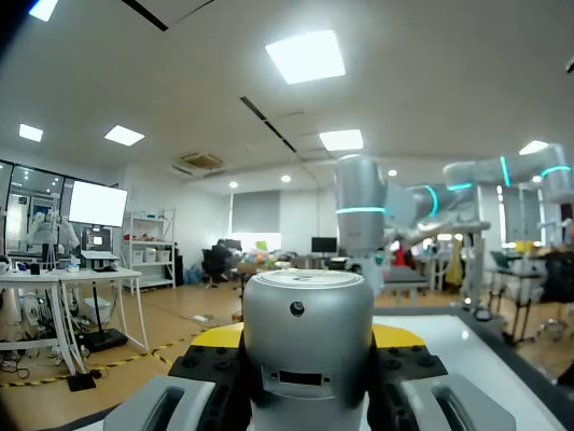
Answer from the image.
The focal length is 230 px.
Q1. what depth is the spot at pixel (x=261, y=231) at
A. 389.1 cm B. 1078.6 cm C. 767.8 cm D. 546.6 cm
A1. D

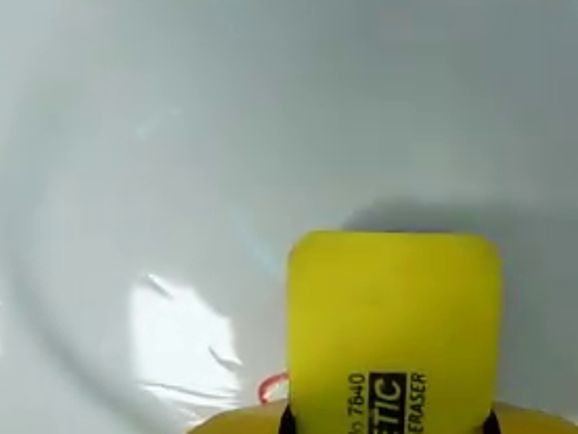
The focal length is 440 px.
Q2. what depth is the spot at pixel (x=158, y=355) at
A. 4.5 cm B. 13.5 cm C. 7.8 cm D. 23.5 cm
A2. B

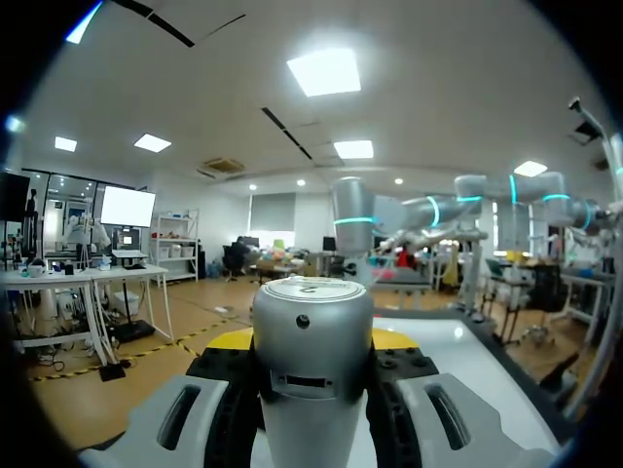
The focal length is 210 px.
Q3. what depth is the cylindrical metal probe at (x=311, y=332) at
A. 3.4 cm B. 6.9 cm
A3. B

